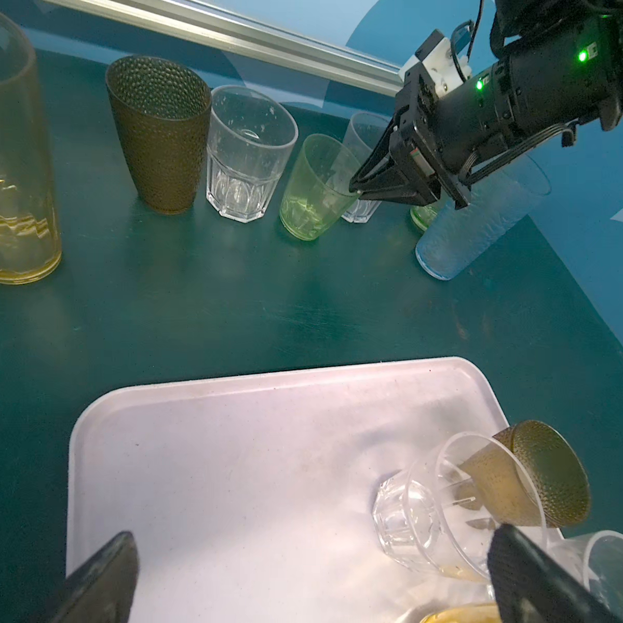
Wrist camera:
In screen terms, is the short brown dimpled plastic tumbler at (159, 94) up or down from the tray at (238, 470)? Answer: Up
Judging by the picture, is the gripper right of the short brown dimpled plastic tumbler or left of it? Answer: Right
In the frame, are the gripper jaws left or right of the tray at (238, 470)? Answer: Right
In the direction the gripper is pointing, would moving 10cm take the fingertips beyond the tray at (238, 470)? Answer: No
